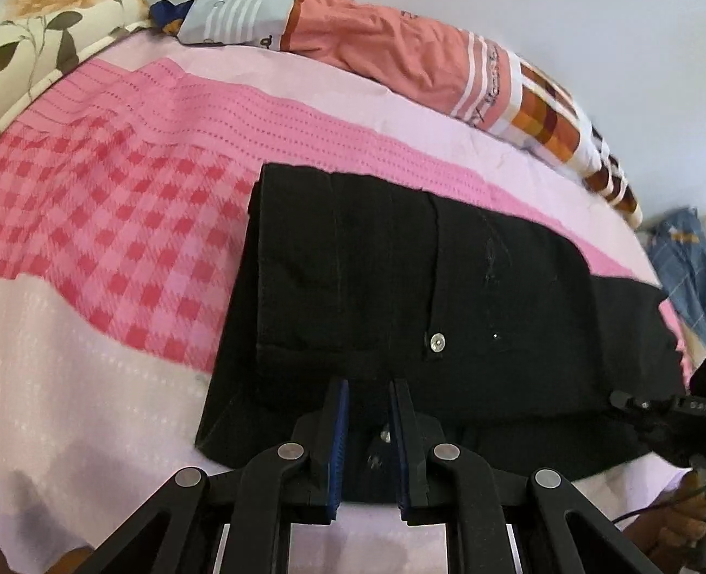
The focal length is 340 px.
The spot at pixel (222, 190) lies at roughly two hundred twenty-seven millimetres from the camera.
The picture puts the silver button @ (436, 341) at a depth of one hundred eighty-one millimetres.
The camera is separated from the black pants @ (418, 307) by one hundred eighty-one millimetres.
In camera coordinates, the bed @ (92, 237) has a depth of one hundred sixty-eight millimetres.
